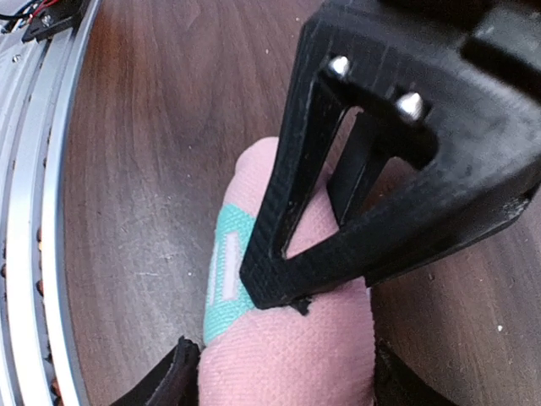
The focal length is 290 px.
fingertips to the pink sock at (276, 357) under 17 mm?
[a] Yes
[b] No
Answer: b
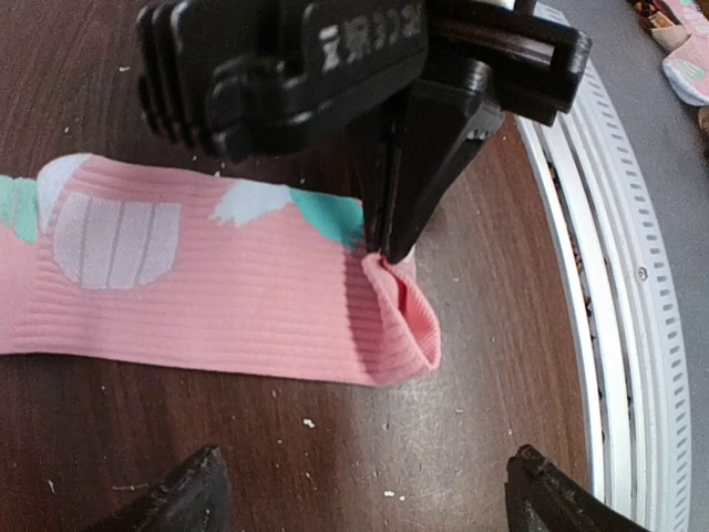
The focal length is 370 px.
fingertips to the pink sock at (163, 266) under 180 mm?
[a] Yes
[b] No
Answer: a
